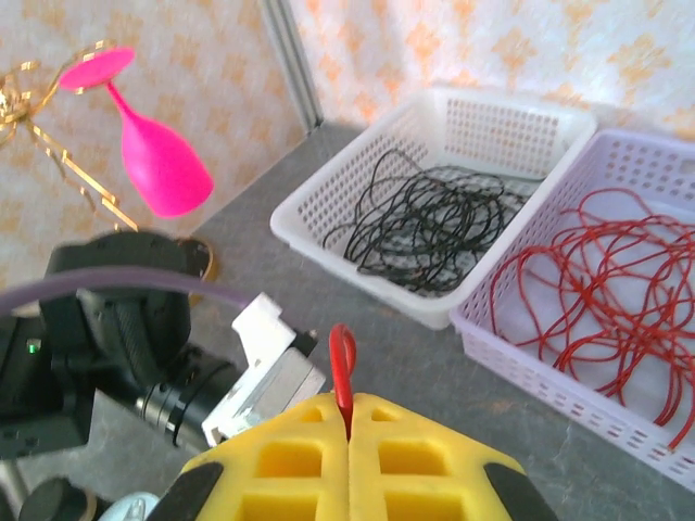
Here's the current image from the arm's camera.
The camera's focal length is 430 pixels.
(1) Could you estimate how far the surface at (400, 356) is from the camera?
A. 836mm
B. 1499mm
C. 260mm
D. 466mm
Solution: D
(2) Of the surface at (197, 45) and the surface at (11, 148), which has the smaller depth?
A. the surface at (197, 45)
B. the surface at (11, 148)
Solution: B
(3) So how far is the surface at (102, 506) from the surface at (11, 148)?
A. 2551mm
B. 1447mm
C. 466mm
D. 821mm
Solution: C
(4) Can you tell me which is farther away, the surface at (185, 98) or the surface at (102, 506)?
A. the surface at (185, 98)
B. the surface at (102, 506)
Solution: A
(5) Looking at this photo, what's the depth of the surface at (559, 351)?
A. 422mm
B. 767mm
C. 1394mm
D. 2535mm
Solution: A
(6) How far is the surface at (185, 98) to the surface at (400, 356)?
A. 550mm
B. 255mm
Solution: A
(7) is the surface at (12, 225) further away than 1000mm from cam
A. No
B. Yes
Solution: A
